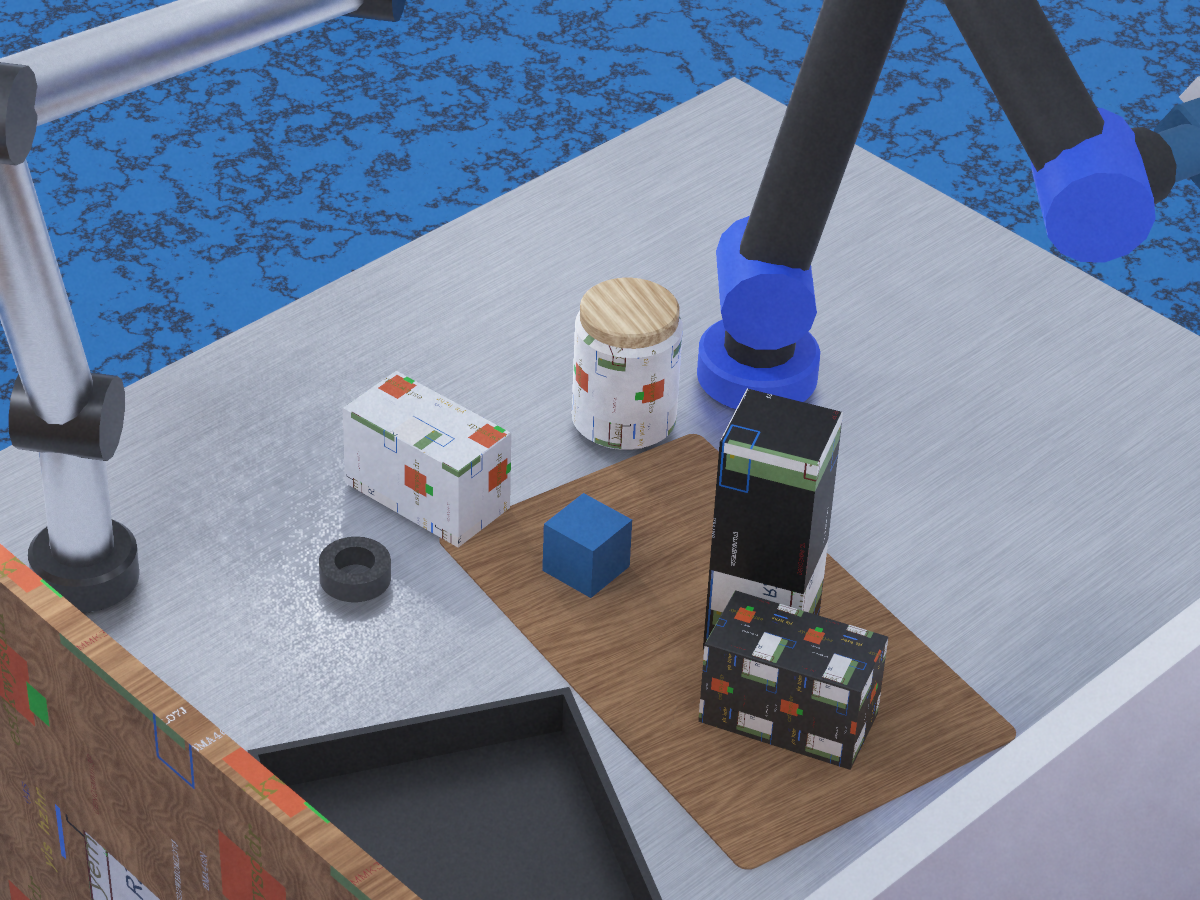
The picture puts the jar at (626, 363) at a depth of 2.28 m.
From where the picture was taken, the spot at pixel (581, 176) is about 2.67 m away.
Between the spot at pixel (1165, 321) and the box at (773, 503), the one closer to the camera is the box at (773, 503).
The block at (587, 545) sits 2.18 m from the camera.
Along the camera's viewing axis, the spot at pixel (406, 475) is 2.24 m out.
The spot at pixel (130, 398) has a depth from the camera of 2.38 m.
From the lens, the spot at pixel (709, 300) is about 2.52 m away.
